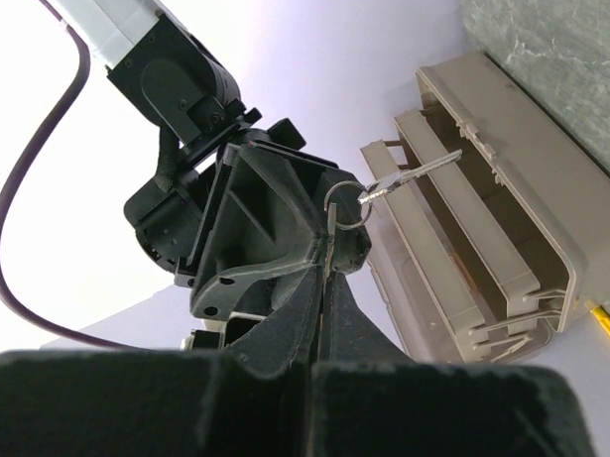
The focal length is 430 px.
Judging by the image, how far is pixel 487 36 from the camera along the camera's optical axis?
635mm

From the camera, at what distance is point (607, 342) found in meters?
0.645

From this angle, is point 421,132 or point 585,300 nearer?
point 585,300

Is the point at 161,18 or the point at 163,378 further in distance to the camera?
the point at 161,18

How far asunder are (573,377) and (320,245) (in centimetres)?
68.2

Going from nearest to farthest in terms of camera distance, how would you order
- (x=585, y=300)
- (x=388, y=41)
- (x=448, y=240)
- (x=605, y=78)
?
(x=605, y=78), (x=585, y=300), (x=448, y=240), (x=388, y=41)

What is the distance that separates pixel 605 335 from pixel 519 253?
29.4cm

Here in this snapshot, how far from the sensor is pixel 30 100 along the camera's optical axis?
0.702m

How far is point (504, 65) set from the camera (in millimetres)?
625

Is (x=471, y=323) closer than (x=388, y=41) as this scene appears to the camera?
Yes

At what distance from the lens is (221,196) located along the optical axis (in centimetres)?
23.8

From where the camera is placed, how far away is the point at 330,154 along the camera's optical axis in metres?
0.926

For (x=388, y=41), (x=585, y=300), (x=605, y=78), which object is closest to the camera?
(x=605, y=78)

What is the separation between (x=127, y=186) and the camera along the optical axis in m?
0.858

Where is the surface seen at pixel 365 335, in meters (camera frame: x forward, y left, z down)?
(0.088, -0.013, 0.022)

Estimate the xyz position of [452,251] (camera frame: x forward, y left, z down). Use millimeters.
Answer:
(602, -214, 33)

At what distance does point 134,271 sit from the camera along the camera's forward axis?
1.026 metres

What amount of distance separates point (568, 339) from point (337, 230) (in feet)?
2.253

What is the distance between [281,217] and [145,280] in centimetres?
94.5

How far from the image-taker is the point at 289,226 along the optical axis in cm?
18.6

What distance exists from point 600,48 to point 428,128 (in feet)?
0.994

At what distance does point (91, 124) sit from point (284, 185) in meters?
0.683

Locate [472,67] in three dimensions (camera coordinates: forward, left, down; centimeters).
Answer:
(64.9, -26.4, -25.2)
